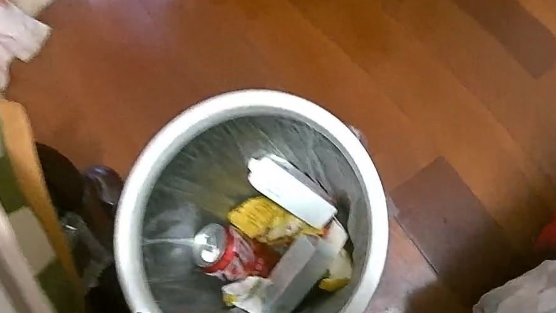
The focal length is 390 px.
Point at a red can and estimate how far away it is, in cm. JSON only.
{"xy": [230, 256], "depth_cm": 43.2}
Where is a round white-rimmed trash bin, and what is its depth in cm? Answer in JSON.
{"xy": [188, 176], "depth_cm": 40.3}
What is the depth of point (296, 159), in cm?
42.5
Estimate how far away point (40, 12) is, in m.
0.860
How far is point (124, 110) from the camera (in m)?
0.704
